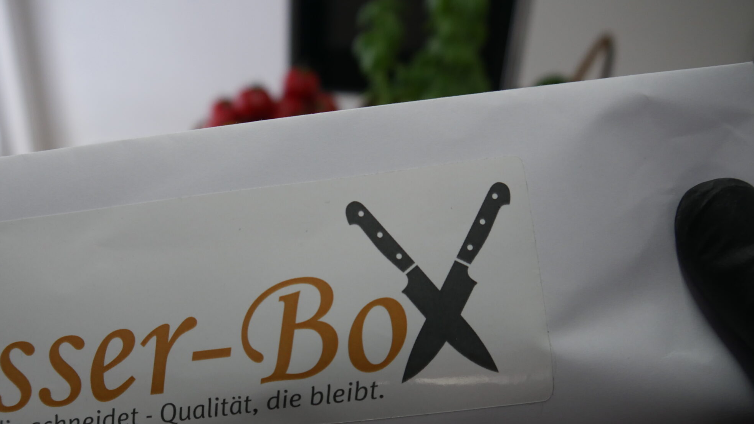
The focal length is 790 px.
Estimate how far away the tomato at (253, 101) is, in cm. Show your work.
Edge pixels: (234, 103), (276, 103)
Actual size ≈ 5.6 cm
Apparent size = 276 − 234 = 42 px
Distance = focal length × actual size / apparent size = 790 × 5.6 / 42 = 105.3 cm
